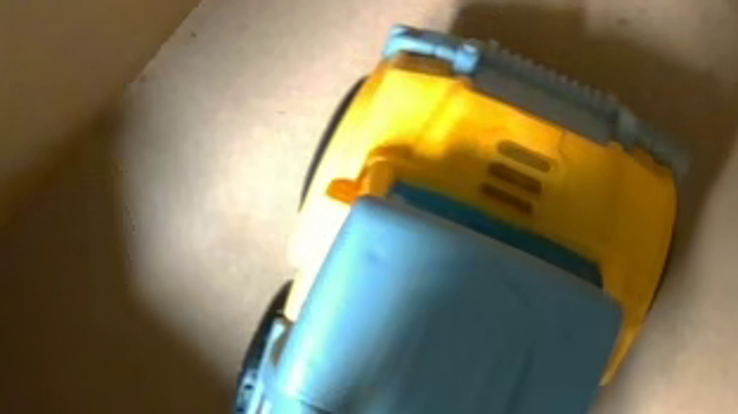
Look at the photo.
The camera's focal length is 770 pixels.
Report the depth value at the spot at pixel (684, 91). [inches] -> About 5.8 in
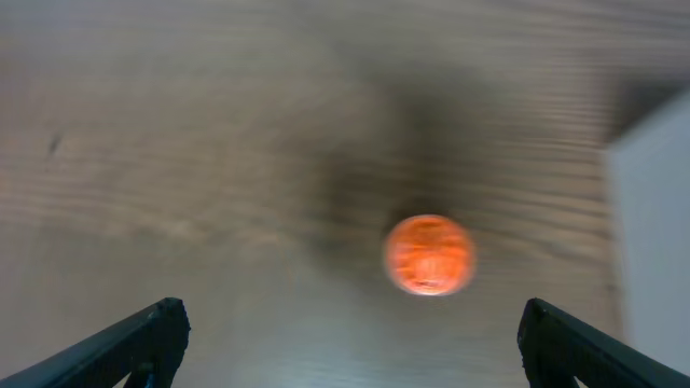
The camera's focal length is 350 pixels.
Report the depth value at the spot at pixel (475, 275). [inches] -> About 9.5 in
